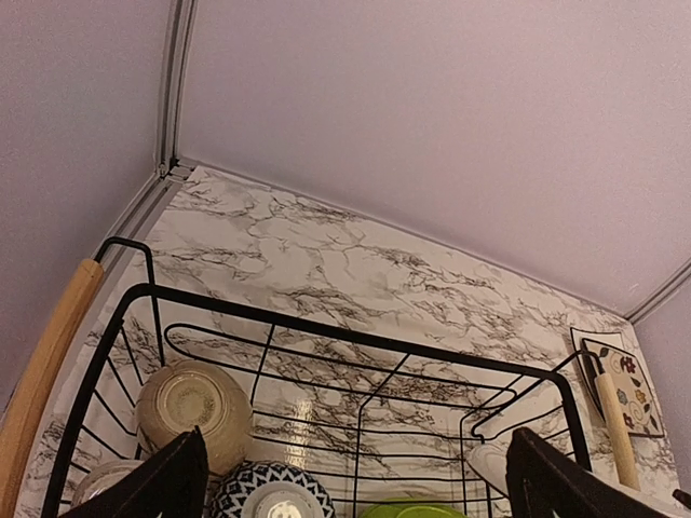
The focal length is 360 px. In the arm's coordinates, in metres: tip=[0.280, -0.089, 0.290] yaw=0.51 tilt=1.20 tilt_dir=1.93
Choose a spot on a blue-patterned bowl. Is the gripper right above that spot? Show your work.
Blue-patterned bowl: pixel (260, 490)
Going straight down, the gripper lands at: (259, 503)
Gap right in the image ≈ 0.001 m
Gap up in the image ≈ 0.012 m
Image right, in the arm's axes = (cos(yaw), sin(yaw)) = (cos(0.51), sin(0.51)) = (0.873, 0.488)
Image up, in the arm's axes = (-sin(yaw), cos(yaw)) = (-0.488, 0.873)
Move = gap right × image right + gap up × image up = 0.001 × (0.873, 0.488) + 0.012 × (-0.488, 0.873) = (-0.005, 0.011) m
Goal = tip + move = (0.280, -0.089) + (-0.005, 0.011) = (0.275, -0.078) m
Distance to move = √((-0.005)² + 0.011²) = 0.012 m
Lined up (within 0.02 m)? 0.012 < 0.02, so yes
